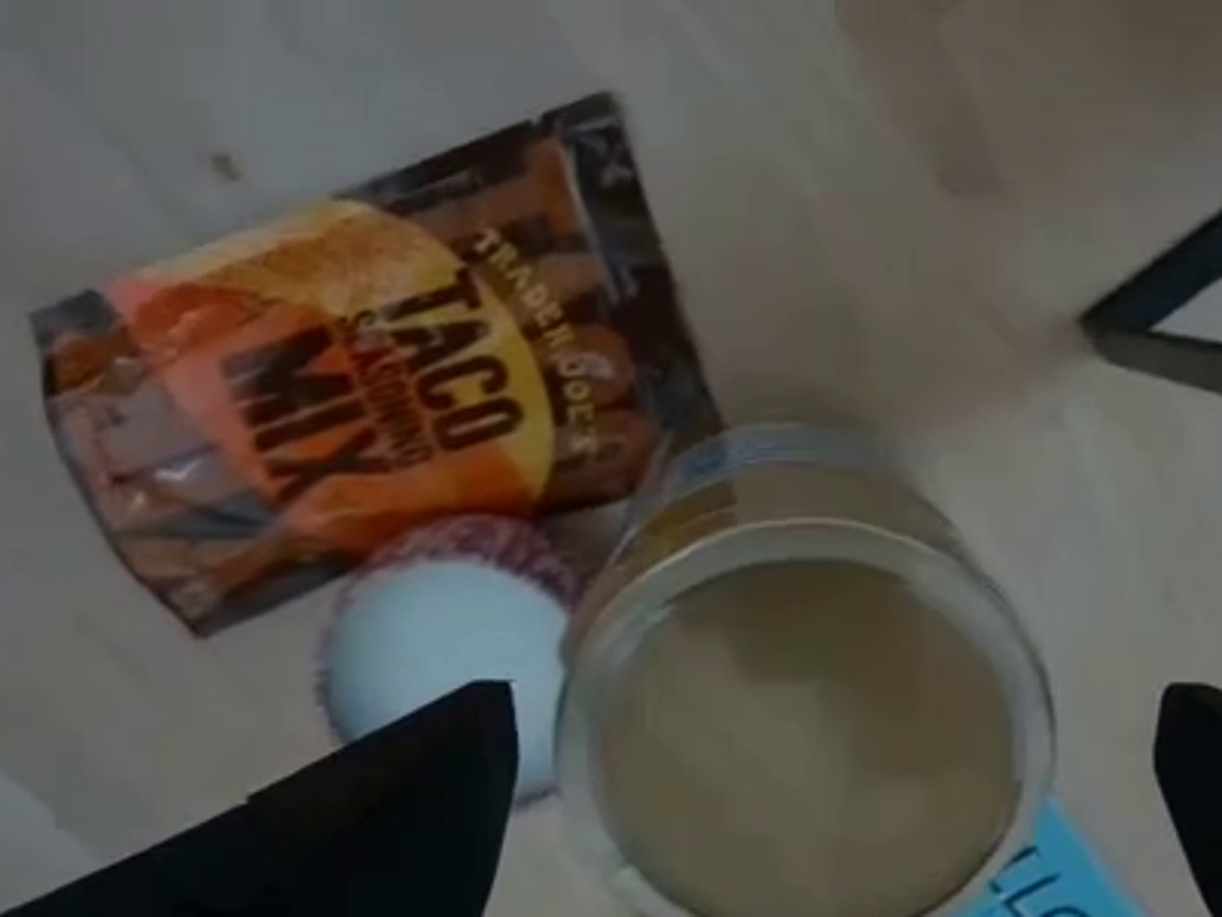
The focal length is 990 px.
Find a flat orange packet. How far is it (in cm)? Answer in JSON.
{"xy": [358, 351], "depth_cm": 19.9}
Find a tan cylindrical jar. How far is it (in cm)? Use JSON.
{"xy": [799, 686], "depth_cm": 11.4}
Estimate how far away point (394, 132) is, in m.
0.196
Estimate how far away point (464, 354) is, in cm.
20.3
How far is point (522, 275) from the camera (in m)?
0.201
